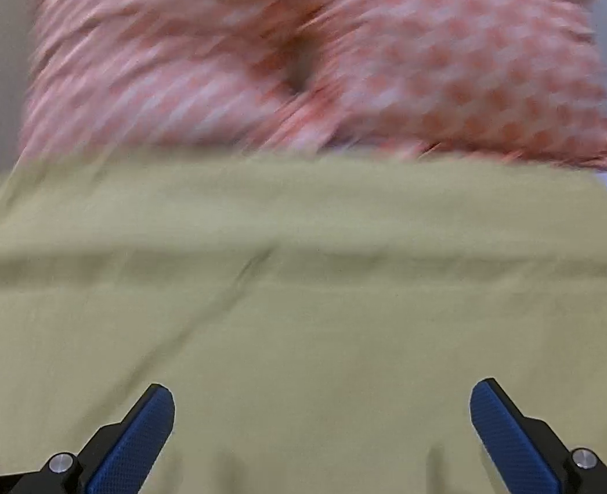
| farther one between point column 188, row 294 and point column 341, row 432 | point column 188, row 294 |
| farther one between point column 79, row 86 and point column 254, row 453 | point column 79, row 86 |
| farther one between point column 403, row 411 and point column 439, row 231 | point column 439, row 231 |
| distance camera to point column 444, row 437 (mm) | 124 |
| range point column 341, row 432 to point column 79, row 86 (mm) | 501 |
